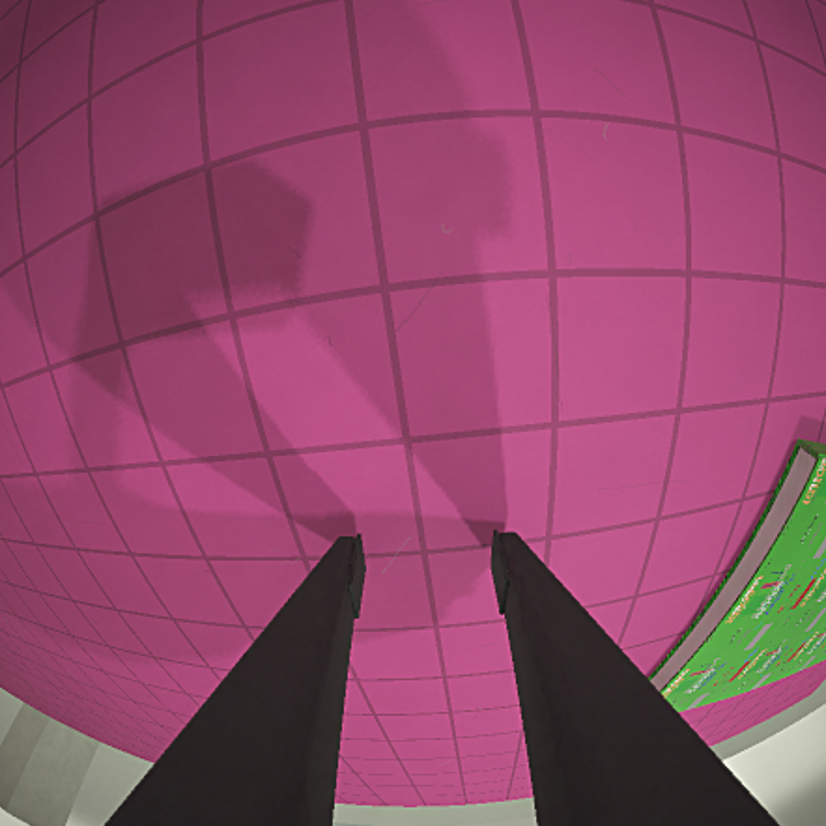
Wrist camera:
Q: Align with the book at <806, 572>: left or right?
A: I'd say right.
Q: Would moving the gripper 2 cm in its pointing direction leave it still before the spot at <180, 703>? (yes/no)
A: No
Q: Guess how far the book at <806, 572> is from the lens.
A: It's 10.4 cm away.
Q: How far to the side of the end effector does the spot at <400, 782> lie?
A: Probably 1.6 cm left.
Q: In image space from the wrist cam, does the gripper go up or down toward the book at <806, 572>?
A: Head down to aim at the book at <806, 572>.
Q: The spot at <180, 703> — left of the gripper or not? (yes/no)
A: Yes
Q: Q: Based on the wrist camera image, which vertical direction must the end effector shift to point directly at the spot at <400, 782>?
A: Down, as the camera sees it.
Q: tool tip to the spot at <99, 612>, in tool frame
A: 14.7 cm left, 6.0 cm down and 0.7 cm forward, gripper frame.
